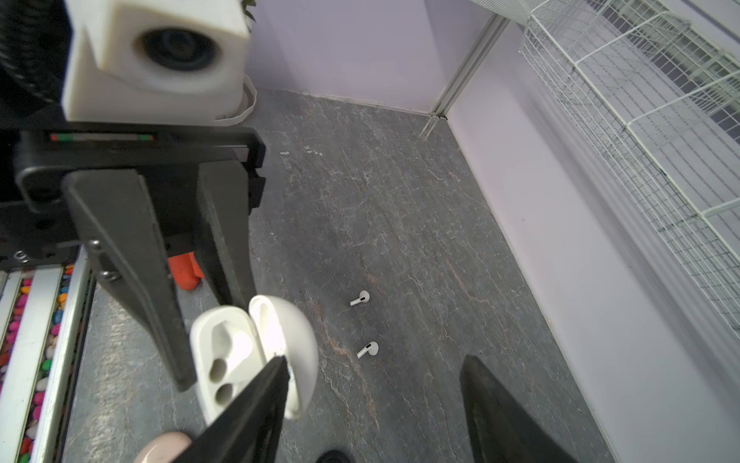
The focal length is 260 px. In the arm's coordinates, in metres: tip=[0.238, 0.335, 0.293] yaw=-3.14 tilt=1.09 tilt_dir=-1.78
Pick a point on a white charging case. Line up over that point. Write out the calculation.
White charging case: pixel (235, 340)
Where the gripper would land: (284, 394)
Error right in the picture ~ -0.048 m
Error up in the picture ~ 0.010 m
Picture right, in the arm's axes = (cos(yaw), sin(yaw)) = (cos(-3.14), sin(-3.14)) = (-1.000, -0.002)
Picture up, in the arm's axes = (-sin(yaw), cos(yaw)) = (0.002, -1.000)
Move = error right * picture right + error up * picture up = -0.048 * (-1.000, -0.002) + 0.010 * (0.002, -1.000) = (0.048, -0.010) m
Goal = tip + move = (0.238, 0.335) + (0.048, -0.010) = (0.286, 0.325) m
Distance to move = sqrt(0.048**2 + (-0.010)**2) = 0.049 m
Lined up before moving (within 0.02 m)? 0.049 >= 0.02, so no
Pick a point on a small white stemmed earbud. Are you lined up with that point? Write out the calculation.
Small white stemmed earbud: pixel (371, 348)
Where the gripper would land: (284, 394)
Error right in the picture ~ 0.108 m
Error up in the picture ~ 0.053 m
Picture right, in the arm's axes = (cos(yaw), sin(yaw)) = (cos(-3.14), sin(-3.14)) = (-1.000, -0.002)
Picture up, in the arm's axes = (-sin(yaw), cos(yaw)) = (0.002, -1.000)
Move = error right * picture right + error up * picture up = 0.108 * (-1.000, -0.002) + 0.053 * (0.002, -1.000) = (-0.108, -0.053) m
Goal = tip + move = (0.238, 0.335) + (-0.108, -0.053) = (0.130, 0.282) m
Distance to move = sqrt((-0.108)**2 + (-0.053)**2) = 0.120 m
Lined up (within 0.02 m)? 0.120 >= 0.02, so no
